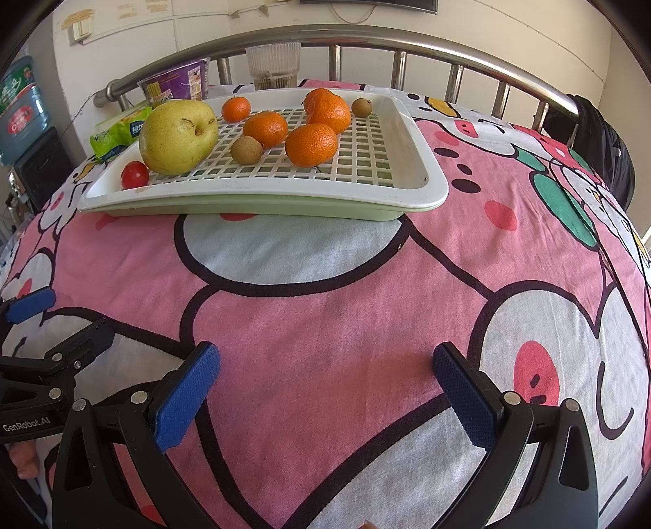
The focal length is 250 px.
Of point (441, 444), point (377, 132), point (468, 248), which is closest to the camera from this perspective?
point (441, 444)

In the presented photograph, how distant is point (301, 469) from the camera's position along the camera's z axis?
3.10 inches

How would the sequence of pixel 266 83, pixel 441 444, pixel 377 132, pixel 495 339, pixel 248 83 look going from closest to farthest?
pixel 441 444 < pixel 495 339 < pixel 377 132 < pixel 266 83 < pixel 248 83

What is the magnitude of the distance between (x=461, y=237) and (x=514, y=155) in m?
0.26

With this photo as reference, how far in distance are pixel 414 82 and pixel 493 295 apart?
548 mm

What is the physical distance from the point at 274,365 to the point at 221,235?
0.10 meters

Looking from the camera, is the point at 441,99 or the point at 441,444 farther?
the point at 441,99

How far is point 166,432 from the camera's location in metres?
0.05

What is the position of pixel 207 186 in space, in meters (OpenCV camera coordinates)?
(-0.068, -0.046, 0.131)

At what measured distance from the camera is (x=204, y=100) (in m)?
0.29

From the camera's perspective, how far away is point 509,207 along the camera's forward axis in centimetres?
18.6

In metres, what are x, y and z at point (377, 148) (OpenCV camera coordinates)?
(0.049, -0.108, 0.213)

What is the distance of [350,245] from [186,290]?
0.10m

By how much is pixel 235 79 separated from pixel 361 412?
0.72 meters

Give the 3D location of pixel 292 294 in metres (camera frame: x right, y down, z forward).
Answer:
(-0.017, 0.016, 0.131)

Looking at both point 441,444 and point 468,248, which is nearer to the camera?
point 441,444

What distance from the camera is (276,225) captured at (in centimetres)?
16.3

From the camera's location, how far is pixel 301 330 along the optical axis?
119mm

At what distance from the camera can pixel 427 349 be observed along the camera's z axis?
0.11m

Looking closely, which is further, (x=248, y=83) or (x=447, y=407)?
(x=248, y=83)

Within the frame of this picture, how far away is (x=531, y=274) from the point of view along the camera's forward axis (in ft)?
0.46

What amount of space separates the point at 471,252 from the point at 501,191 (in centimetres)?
11.3

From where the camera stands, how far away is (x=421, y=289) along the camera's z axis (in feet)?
0.44
